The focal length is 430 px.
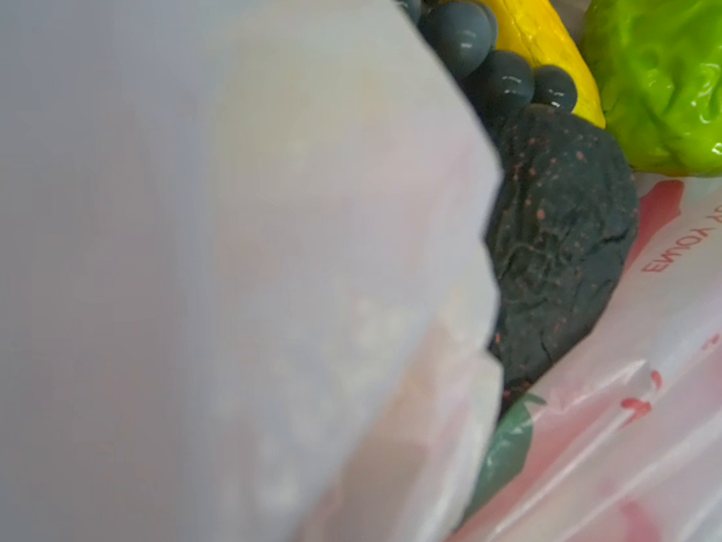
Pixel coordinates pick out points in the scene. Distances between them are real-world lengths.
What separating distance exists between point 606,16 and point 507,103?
0.062m

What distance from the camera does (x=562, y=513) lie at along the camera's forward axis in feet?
0.316

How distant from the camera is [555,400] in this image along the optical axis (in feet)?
0.328

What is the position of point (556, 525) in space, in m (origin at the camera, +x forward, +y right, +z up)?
(0.096, 0.042, -0.051)

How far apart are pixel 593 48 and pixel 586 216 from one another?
0.074 metres

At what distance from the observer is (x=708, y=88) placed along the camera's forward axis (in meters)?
0.126

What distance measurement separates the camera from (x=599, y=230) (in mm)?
102

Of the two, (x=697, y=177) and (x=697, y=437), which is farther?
(x=697, y=177)

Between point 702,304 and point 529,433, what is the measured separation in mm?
63

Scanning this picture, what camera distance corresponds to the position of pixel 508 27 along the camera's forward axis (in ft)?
0.424

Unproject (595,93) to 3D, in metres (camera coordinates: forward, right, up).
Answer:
(0.137, 0.076, 0.054)

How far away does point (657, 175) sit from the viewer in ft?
0.494

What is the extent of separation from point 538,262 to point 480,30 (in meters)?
0.059

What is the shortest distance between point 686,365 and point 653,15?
0.335 ft

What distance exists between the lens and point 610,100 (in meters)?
0.138

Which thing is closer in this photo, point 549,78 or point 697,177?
point 549,78

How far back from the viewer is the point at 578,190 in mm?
101

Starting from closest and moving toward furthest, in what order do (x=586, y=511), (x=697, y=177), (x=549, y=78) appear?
1. (x=586, y=511)
2. (x=549, y=78)
3. (x=697, y=177)

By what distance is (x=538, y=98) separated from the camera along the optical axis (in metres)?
0.120

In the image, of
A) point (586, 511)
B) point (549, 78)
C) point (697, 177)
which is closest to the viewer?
point (586, 511)

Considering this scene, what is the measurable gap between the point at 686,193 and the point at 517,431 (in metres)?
0.109

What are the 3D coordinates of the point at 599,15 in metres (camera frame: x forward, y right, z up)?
(0.142, 0.081, 0.081)
